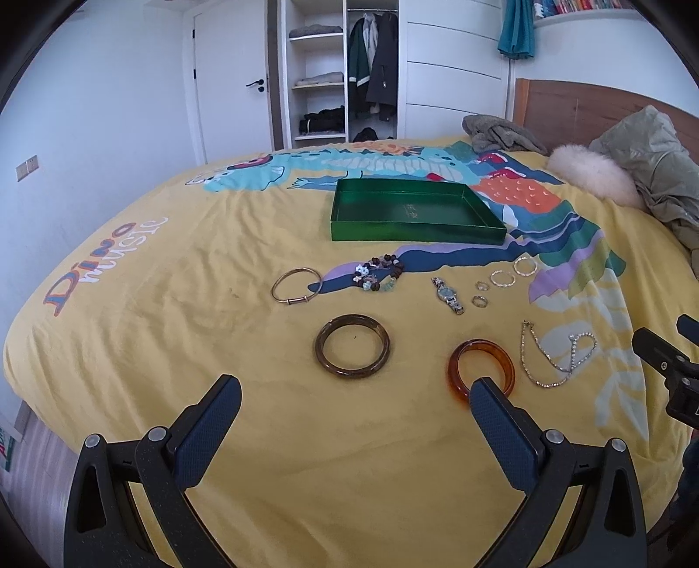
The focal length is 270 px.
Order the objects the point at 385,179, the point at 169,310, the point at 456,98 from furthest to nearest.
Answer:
1. the point at 456,98
2. the point at 385,179
3. the point at 169,310

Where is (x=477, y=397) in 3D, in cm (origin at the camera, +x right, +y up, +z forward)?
(4.9, -4.0, 9.5)

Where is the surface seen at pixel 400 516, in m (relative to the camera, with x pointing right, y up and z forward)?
(0.033, -0.160, 0.147)

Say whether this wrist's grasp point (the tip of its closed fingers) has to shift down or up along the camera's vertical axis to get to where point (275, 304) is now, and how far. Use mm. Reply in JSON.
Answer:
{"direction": "up", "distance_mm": 26}

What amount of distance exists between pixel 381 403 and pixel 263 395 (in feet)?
0.35

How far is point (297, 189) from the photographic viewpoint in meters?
0.61

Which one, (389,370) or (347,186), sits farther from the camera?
(347,186)

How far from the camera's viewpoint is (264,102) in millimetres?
1601

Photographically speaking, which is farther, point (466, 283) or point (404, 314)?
point (466, 283)

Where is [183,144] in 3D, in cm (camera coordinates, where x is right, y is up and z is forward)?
(-158.6, 141.3, 180.7)

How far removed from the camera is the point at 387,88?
4.208ft

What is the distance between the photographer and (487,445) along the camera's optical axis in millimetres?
186

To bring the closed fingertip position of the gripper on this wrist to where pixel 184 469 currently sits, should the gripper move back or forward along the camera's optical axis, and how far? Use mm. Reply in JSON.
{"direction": "back", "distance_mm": 77}

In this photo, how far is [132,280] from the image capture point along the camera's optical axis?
346mm

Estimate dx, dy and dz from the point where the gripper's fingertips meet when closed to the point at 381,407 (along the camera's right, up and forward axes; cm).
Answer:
(2.4, -6.2, 9.3)

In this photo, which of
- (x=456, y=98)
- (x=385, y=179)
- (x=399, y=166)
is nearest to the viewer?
(x=385, y=179)

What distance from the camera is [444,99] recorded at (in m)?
1.28

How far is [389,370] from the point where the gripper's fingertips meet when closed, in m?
0.13

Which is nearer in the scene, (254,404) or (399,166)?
(254,404)

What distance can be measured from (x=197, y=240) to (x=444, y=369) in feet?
1.57

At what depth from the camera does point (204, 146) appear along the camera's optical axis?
1975 mm

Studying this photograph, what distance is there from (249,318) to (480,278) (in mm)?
313

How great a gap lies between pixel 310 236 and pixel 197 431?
15.78 inches

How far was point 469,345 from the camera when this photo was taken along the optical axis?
0.26 meters

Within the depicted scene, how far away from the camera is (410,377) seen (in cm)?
24.5

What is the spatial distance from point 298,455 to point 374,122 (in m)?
2.06

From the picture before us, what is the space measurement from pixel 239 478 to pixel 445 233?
0.42 metres
